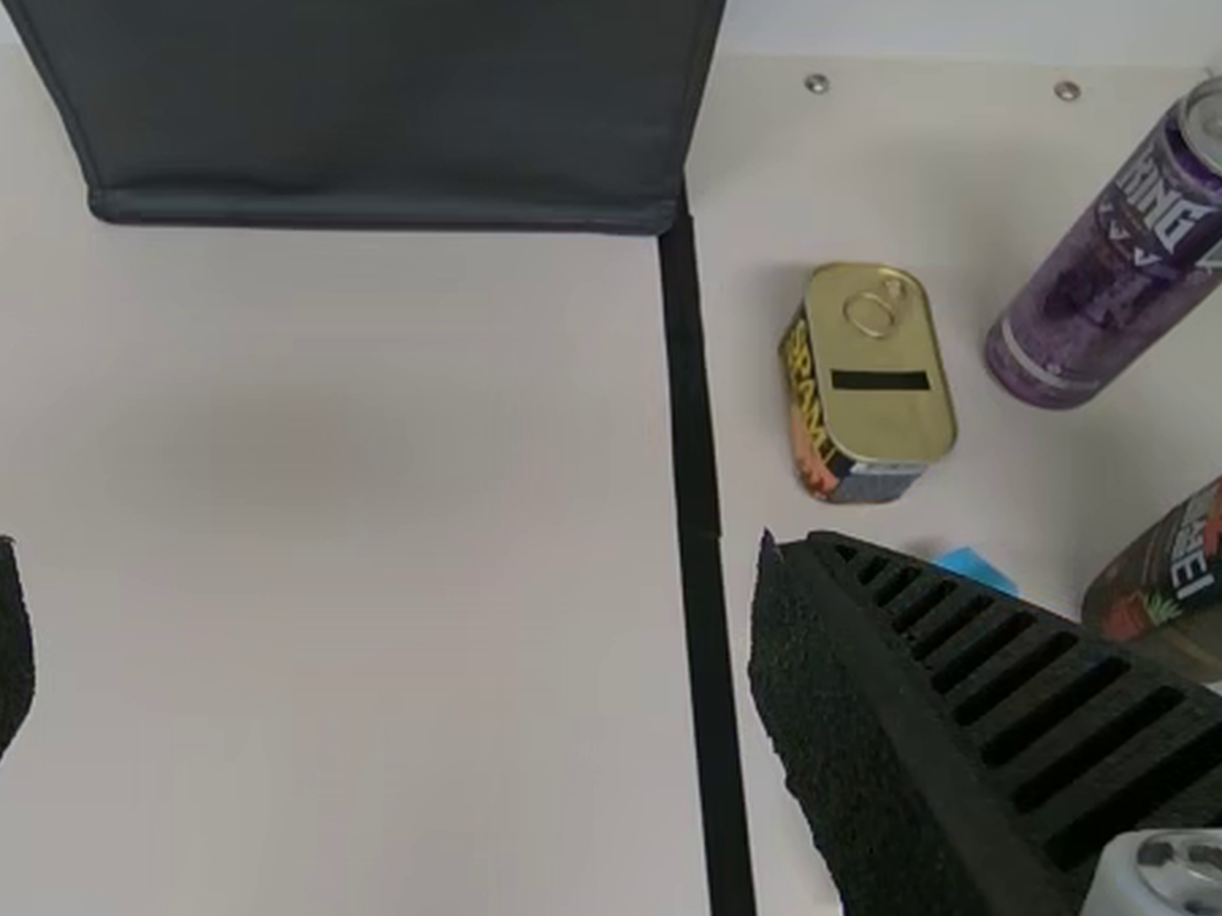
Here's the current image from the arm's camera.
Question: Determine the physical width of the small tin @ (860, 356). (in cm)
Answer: 6.3 centimetres

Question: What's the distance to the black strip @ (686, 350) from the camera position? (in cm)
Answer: 51.6 centimetres

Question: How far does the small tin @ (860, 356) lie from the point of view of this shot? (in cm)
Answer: 46.2 centimetres

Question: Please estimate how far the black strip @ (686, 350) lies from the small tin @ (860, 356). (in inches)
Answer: 3.3 inches

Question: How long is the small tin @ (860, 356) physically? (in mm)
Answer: 110 millimetres

